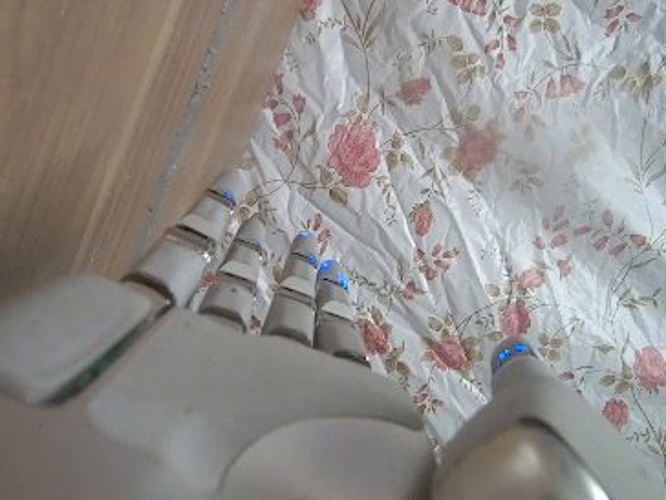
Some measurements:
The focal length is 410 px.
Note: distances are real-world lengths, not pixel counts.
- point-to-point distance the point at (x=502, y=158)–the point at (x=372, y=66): 21.9 cm
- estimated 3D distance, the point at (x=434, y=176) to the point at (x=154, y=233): 39.5 cm
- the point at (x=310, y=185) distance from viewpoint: 57.7 cm
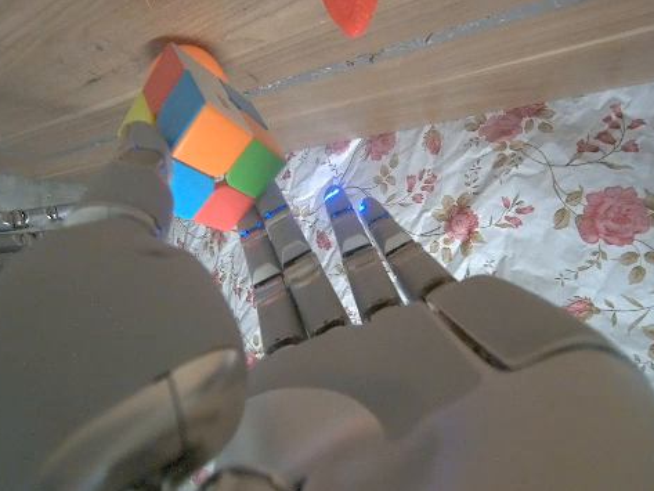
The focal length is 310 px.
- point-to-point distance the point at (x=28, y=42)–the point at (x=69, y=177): 63.0 cm
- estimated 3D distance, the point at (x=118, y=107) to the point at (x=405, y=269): 47.3 cm
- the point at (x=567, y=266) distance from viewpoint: 45.5 cm
